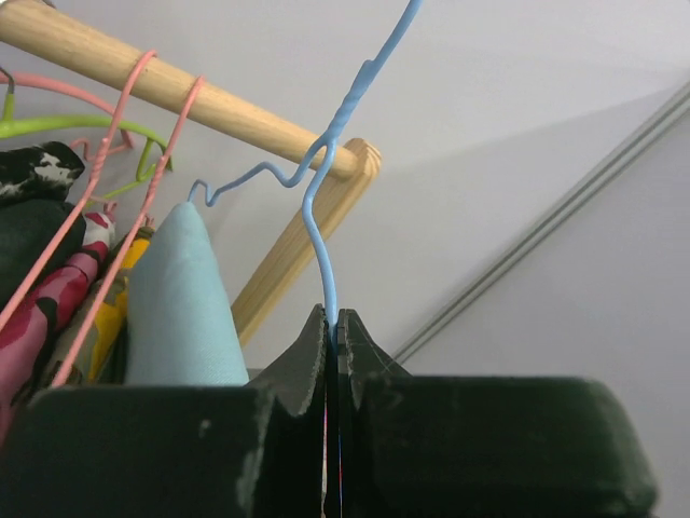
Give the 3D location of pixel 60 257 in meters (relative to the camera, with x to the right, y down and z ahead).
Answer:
(-0.251, -0.003, 0.369)

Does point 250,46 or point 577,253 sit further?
point 577,253

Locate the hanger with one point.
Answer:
(328,286)

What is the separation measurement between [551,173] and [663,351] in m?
0.36

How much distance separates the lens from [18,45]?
0.23 m

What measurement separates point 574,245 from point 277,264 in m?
0.67

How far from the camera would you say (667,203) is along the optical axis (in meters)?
0.74

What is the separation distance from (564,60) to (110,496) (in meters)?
0.72

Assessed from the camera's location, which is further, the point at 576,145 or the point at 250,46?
the point at 576,145

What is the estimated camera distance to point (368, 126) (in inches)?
22.08

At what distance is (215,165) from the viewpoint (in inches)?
20.54

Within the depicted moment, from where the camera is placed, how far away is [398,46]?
0.49m

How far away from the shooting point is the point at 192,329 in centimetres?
27.8

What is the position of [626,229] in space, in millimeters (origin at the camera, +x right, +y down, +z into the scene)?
(523, -59, 780)

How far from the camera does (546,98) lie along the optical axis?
2.086 feet

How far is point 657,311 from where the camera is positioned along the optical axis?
0.72m

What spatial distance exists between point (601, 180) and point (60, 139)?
0.86 meters

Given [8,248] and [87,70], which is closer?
[87,70]
